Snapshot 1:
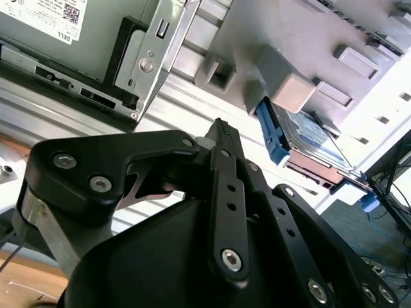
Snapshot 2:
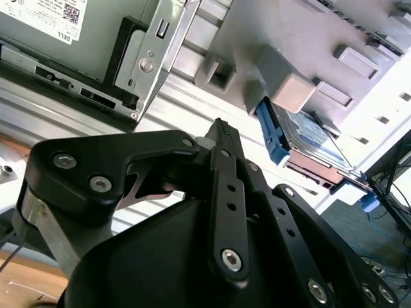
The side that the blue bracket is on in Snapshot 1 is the right.
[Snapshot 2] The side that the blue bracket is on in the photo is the right.
